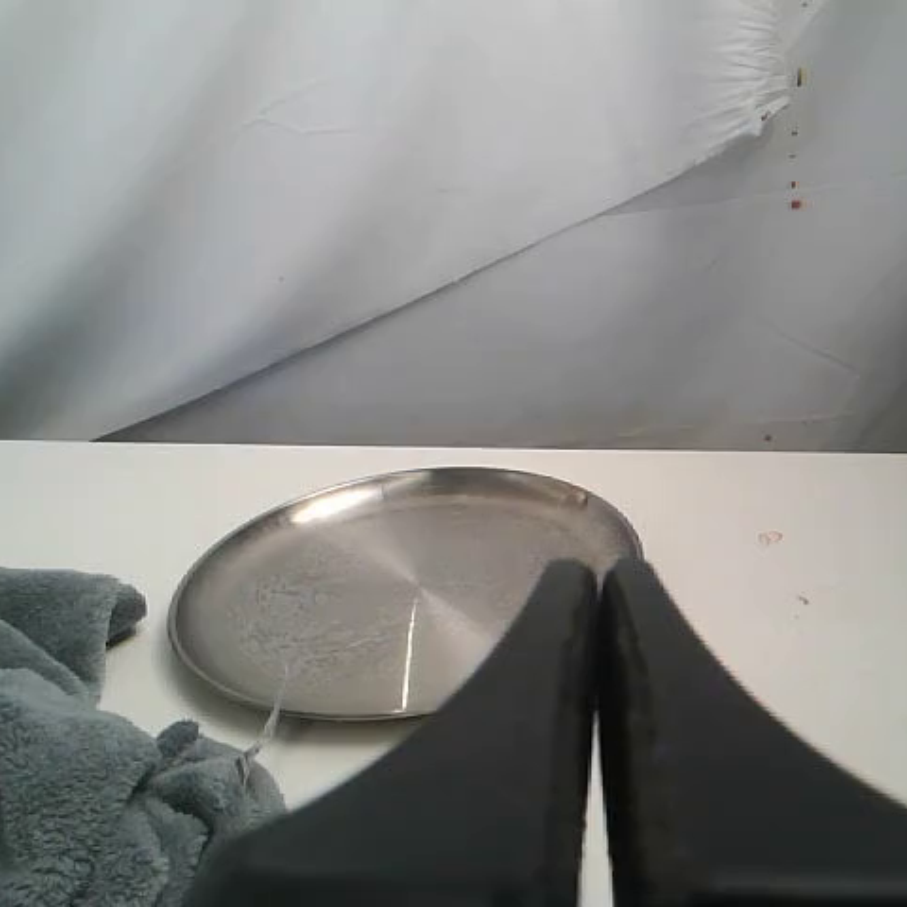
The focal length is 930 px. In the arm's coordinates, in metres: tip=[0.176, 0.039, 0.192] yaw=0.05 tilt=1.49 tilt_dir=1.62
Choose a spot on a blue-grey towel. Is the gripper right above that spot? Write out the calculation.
Blue-grey towel: pixel (102, 813)
Where the gripper would land: below the image
Gap right in the image ~ -0.165 m
Gap up in the image ~ 0.135 m
Image right, in the arm's axes = (cos(yaw), sin(yaw)) = (cos(0.05), sin(0.05)) = (0.999, 0.050)
Image up, in the arm's axes = (-sin(yaw), cos(yaw)) = (-0.050, 0.999)
Move = gap right * image right + gap up * image up = -0.165 * (0.999, 0.050) + 0.135 * (-0.050, 0.999) = (-0.172, 0.127) m
New position = tip + move = (0.176, 0.039) + (-0.172, 0.127) = (0.004, 0.166) m
Length of the move = sqrt((-0.172)**2 + 0.127**2) = 0.214 m
Lined up (within 0.02 m)? 0.214 >= 0.02, so no
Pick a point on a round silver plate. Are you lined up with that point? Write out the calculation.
Round silver plate: pixel (358, 599)
Where the gripper would land: below the image
Gap right in the image ~ -0.132 m
Gap up in the image ~ 0.339 m
Image right, in the arm's axes = (cos(yaw), sin(yaw)) = (cos(0.05), sin(0.05)) = (0.999, 0.050)
Image up, in the arm's axes = (-sin(yaw), cos(yaw)) = (-0.050, 0.999)
Move = gap right * image right + gap up * image up = -0.132 * (0.999, 0.050) + 0.339 * (-0.050, 0.999) = (-0.149, 0.332) m
New position = tip + move = (0.176, 0.039) + (-0.149, 0.332) = (0.027, 0.371) m
Length of the move = sqrt((-0.149)**2 + 0.332**2) = 0.364 m
Lined up (within 0.02 m)? 0.364 >= 0.02, so no
